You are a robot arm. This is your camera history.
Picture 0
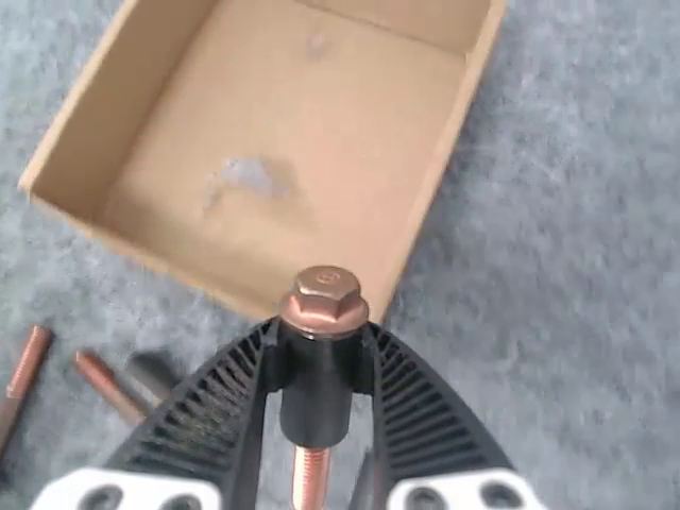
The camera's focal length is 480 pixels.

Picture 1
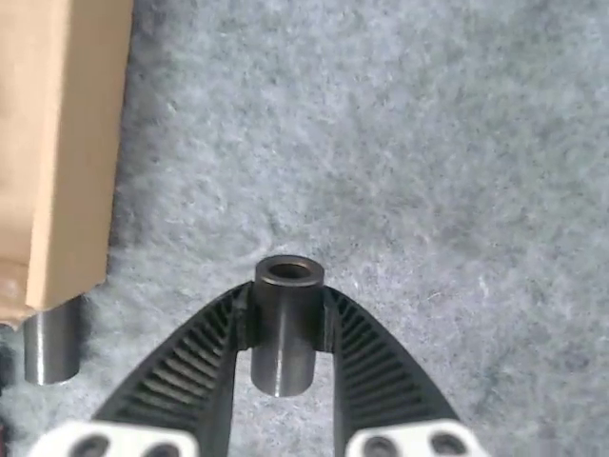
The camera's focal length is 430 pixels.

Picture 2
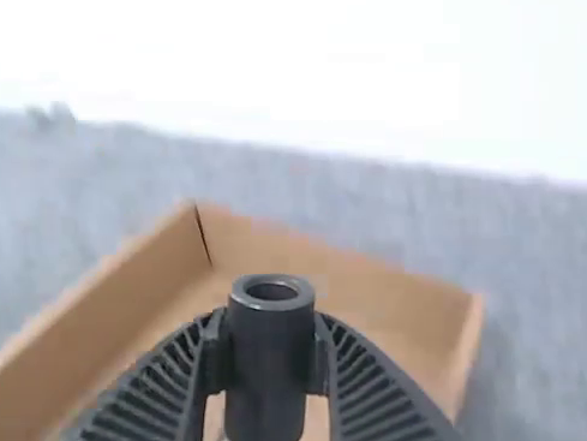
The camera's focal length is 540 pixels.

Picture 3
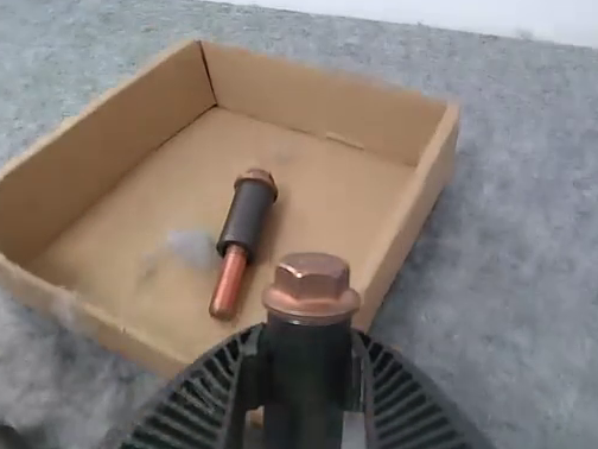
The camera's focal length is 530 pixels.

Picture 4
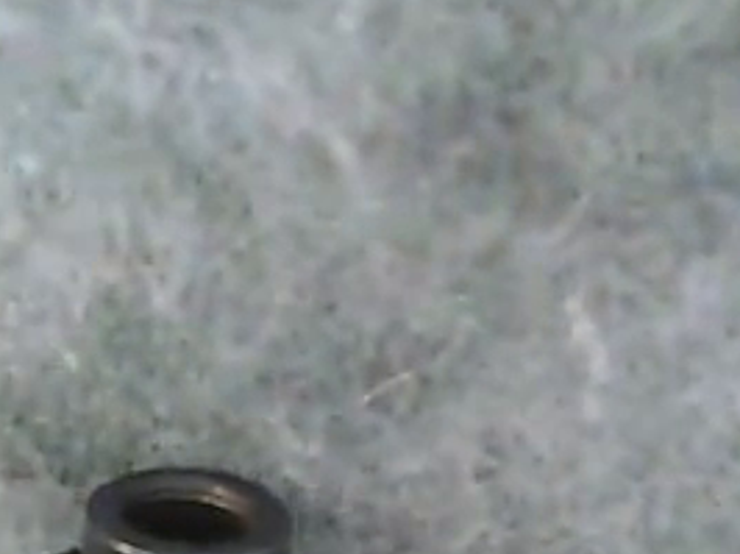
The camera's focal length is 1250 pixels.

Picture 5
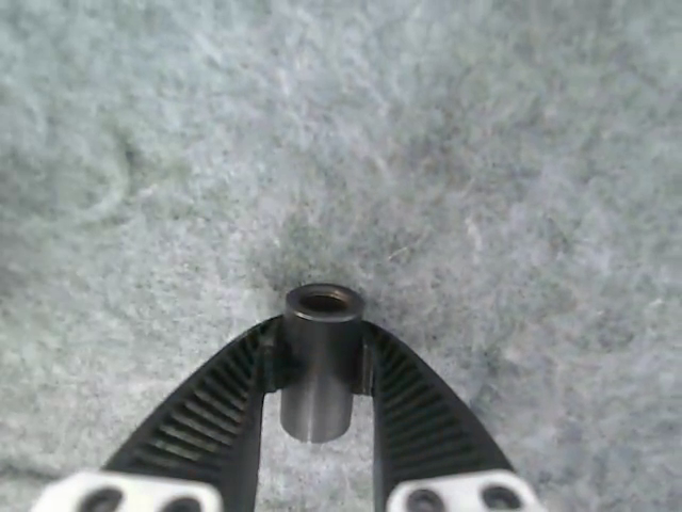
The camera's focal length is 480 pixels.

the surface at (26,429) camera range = 13.3 centimetres
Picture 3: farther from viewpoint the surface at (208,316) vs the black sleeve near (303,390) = The surface at (208,316)
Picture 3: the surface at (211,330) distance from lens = 21.2 centimetres
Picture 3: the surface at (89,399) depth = 20.0 centimetres
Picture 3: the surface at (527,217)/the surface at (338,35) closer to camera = The surface at (527,217)
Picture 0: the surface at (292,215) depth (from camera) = 22.7 centimetres
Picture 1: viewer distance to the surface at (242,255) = 16.3 centimetres
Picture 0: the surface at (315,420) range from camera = 11.8 centimetres
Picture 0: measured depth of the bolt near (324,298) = 11.0 centimetres
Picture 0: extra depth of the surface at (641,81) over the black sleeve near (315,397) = 11.0 centimetres
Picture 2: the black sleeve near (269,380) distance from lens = 11.1 centimetres
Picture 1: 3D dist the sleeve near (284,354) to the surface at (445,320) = 7.5 centimetres
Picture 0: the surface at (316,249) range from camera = 22.2 centimetres
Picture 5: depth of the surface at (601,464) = 13.0 centimetres
